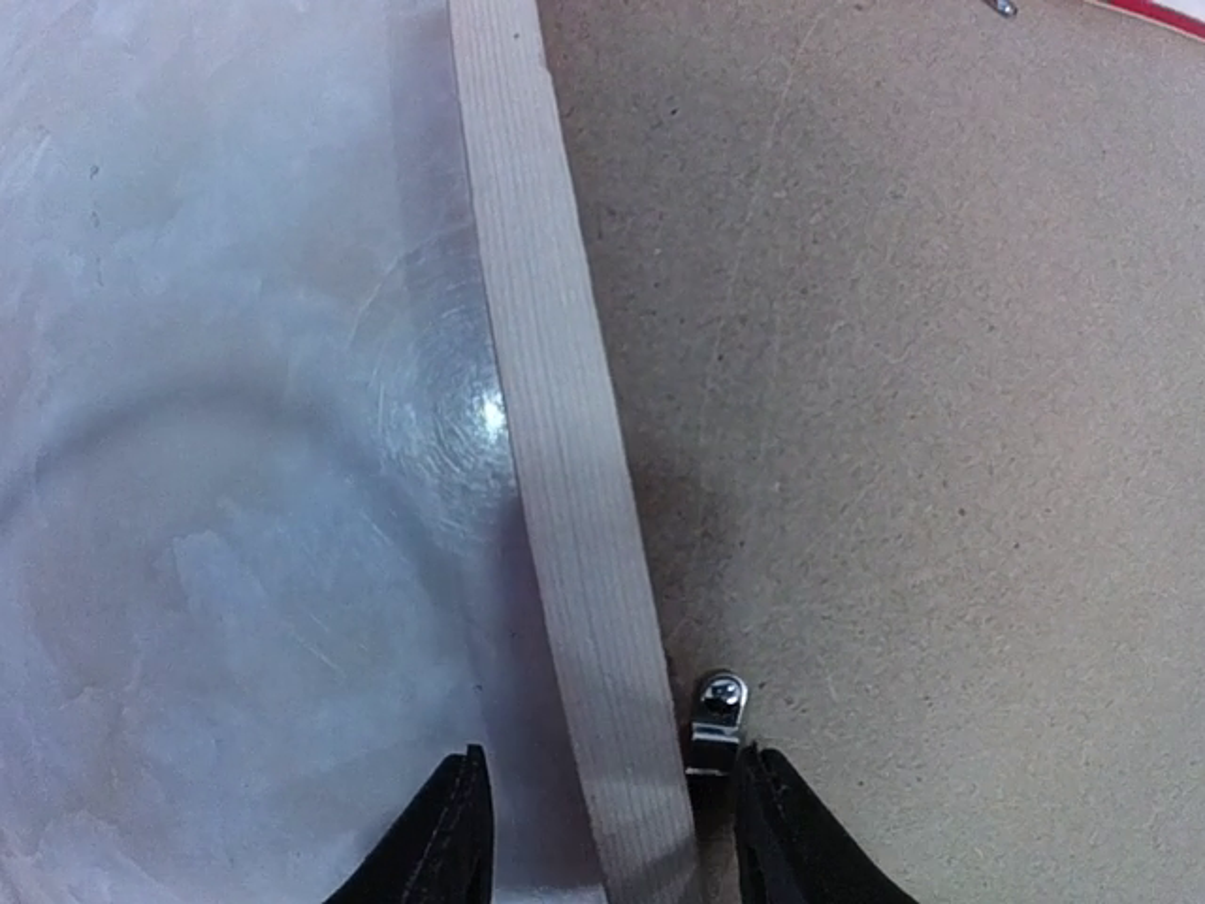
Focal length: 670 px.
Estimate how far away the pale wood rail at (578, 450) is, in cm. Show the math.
Physical size ≈ 1.8 cm
Opposite edges: (515, 463), (622, 442)
Apparent size = √((622 - 515)² + (463 - 442)²) = 109 px
Distance = focal length · physical size / apparent size = 670 · 1.8 / 109 = 11.1 cm
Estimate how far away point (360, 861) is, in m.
0.102
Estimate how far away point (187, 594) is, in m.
0.103
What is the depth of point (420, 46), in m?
0.113
